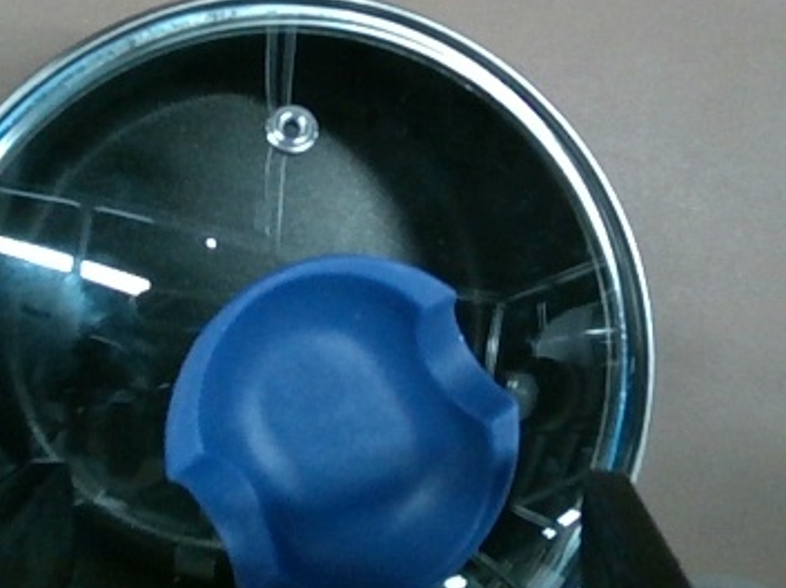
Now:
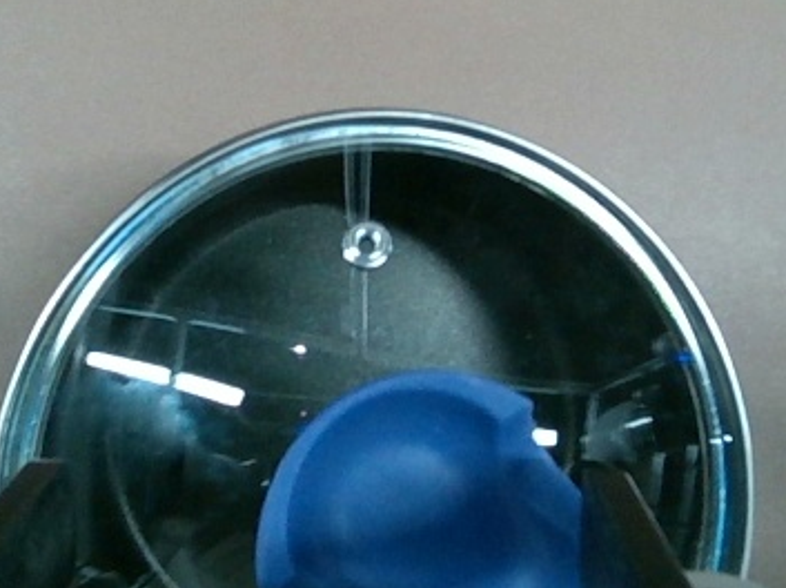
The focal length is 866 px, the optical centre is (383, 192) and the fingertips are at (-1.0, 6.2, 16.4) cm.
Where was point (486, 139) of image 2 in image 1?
[421, 30]
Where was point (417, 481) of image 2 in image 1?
[333, 369]
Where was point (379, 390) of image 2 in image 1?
[298, 274]
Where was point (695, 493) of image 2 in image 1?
[597, 393]
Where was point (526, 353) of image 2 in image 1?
[437, 258]
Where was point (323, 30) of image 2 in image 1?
out of view
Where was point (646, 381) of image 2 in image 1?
[552, 294]
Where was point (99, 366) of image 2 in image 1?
out of view
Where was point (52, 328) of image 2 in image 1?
out of view
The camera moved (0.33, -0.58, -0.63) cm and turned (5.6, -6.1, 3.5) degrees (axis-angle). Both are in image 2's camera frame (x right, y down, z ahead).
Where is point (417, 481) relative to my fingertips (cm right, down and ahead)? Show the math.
In image 1: (333, 369)
Lens distortion: small
Corrected for the turn = (333, 369) rotated by (-5.6, 6.1, -3.5) degrees = (439, 459)
Parallax in x = 439 − 417 = 22 px
Pixels from centre = 439 − 383 = 56 px
Depth = (focal length × move right − pixels from centre × move ahead) ÷ parallax = (866 × 0.33 − 56 × (-0.63)) ÷ 22 = (285.78 − (-35.28)) ÷ 22 = 321.06 ÷ 22 = 14.6 cm
Right of the camera = (x − centre x) × depth ÷ focal length = (417 − 383) × 14.6 ÷ 866 = 0.6 cm
Down from the camera = (y − centre y) × depth ÷ focal length = (481 − 192) × 14.6 ÷ 866 = 4.9 cm
Offset = (right, down, depth) − fingertips = (0.6, 4.9, 14.6) − (-1.0, 6.2, 16.4) = (1.6, -1.3, -1.8) cm
If I closed now, would that point be between the fingertips? maybe
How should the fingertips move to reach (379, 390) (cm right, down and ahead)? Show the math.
In image 1: (298, 274)
Lens distortion: small
Corrected for the turn = (298, 274) rotated by (-5.6, 6.1, -3.5) degrees = (398, 362)
Parallax in y = 362 − 390 = -28 px
Pixels from centre = 362 − 192 = 170 px
Depth = (focal length × move down − pixels from centre × move ahead) ÷ parallax = (866 × (-0.58) − 170 × (-0.63)) ÷ (-28) = (-502.28 − (-107.1)) ÷ (-28) = -395.18 ÷ (-28) = 14.1 cm
Right of the camera = (x − centre x) × depth ÷ focal length = (379 − 383) × 14.1 ÷ 866 = -0.1 cm
Down from the camera = (y − centre y) × depth ÷ focal length = (390 − 192) × 14.1 ÷ 866 = 3.2 cm
Offset = (right, down, depth) − fingertips = (-0.1, 3.2, 14.1) − (-1.0, 6.2, 16.4) = (0.9, -3.0, -2.3) cm
If I closed now, would that point be between the fingertips? no
